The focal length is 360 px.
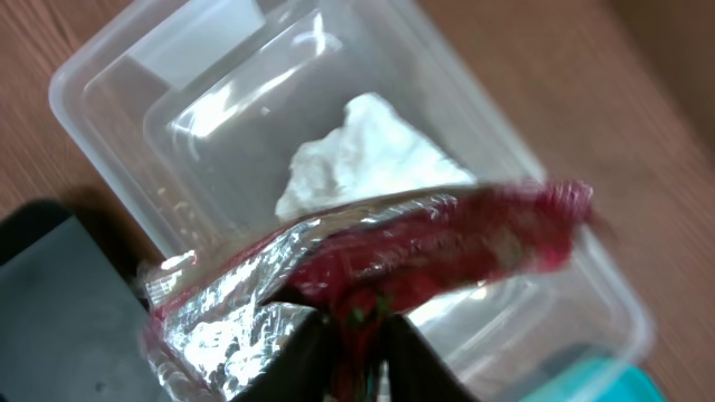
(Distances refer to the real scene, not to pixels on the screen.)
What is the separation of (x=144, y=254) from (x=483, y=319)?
0.282 metres

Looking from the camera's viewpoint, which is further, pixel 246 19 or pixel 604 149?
pixel 604 149

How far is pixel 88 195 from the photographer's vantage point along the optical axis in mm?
293

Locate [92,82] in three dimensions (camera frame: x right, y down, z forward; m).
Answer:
(-0.172, -0.078, 0.231)

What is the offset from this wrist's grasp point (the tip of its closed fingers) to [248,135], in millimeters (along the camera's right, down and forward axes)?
(-88, -88, 196)

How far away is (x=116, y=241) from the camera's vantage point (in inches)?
11.55

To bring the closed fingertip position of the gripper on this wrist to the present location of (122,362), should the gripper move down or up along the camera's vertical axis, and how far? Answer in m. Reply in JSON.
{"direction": "down", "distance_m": 0.097}

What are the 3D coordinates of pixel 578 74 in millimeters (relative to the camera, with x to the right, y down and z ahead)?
(185, -109, 304)

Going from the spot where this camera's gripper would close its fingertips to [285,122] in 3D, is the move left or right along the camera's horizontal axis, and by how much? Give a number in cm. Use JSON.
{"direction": "left", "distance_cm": 5.9}

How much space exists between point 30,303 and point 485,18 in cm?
44.1

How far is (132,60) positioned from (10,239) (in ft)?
0.565

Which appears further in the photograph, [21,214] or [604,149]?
[604,149]

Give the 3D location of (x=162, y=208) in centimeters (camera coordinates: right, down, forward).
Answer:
(-16.1, 0.5, 29.5)

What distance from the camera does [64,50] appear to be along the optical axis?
29.1cm

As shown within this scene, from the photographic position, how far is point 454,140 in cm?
29.5

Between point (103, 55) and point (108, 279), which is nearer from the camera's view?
point (103, 55)

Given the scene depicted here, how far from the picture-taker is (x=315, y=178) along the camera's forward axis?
0.272 meters

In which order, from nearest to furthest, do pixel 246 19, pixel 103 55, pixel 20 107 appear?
pixel 103 55 < pixel 246 19 < pixel 20 107

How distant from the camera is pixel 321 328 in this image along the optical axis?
0.082 meters

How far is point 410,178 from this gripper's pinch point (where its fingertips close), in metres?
0.187

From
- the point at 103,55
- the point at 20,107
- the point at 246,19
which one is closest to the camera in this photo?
the point at 103,55

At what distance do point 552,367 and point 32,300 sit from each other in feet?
1.413

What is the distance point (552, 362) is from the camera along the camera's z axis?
302 millimetres

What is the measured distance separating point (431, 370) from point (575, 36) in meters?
0.340

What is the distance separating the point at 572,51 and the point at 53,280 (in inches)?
18.49

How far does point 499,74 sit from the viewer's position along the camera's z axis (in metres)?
0.303

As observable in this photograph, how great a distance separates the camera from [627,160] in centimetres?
30.6
